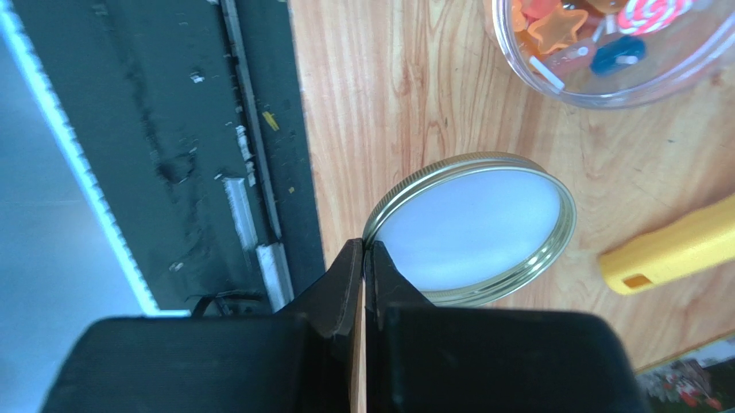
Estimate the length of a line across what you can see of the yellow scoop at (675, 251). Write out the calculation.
Actual span ≈ 2.8 cm
Opposite edges: (665, 227), (685, 276)
Span in the image = √((685 - 665)² + (276 - 227)²) = 53 px
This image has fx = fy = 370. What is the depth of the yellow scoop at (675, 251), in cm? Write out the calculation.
Depth = focal length × actual span / span in the image = 370 × 2.8 / 53 = 19.5 cm
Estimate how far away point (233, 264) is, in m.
0.281
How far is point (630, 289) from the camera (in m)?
0.219
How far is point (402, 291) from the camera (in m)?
0.092
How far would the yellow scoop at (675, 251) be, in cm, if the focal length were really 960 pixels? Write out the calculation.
Depth = focal length × actual span / span in the image = 960 × 2.8 / 53 = 50.7 cm
